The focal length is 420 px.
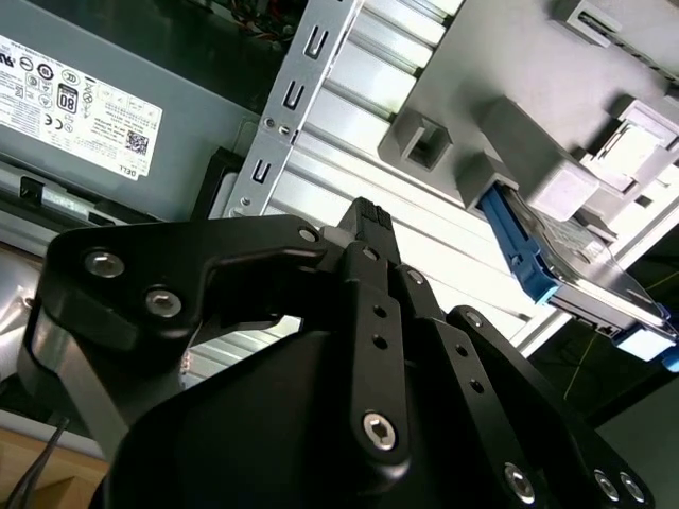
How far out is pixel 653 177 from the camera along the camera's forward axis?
1.143ft

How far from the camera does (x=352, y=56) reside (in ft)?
1.051

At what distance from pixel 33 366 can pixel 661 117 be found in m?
0.400

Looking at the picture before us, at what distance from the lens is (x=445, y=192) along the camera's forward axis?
0.375 meters

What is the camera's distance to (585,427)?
0.090m

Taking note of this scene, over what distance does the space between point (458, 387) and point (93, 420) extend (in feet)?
0.213

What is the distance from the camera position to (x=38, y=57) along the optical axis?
7.21 inches

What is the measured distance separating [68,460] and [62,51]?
1.028 metres

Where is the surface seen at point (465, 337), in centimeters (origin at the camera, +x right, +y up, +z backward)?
(3.1, -2.1, -10.2)

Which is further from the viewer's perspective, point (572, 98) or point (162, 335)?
point (572, 98)

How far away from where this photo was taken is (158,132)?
0.651 ft

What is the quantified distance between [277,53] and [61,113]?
0.152 m

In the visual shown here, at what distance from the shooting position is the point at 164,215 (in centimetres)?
22.3

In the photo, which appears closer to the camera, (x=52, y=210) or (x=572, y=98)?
(x=52, y=210)

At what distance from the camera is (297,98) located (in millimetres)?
171

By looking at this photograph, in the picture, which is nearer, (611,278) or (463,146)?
(611,278)

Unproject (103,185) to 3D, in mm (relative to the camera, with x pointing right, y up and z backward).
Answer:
(-121, 35, -215)
